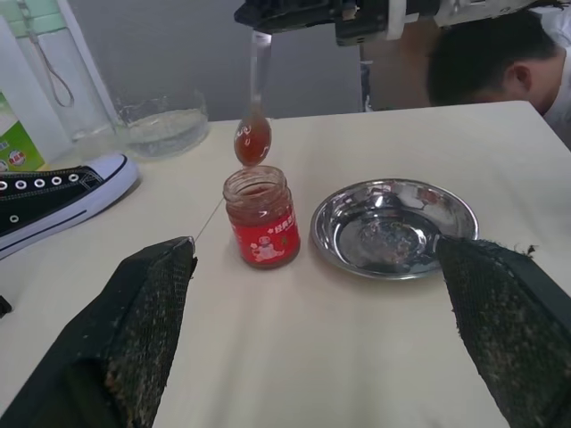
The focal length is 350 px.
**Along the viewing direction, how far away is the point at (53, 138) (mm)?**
The point at (53, 138) sits about 608 millimetres away.

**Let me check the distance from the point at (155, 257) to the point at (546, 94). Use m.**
Around 0.95 metres, point to point.

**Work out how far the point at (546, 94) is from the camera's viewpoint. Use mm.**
Roughly 763 millimetres from the viewpoint.

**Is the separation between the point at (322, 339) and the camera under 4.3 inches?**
Nope

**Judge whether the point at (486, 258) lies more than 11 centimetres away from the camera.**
Nope

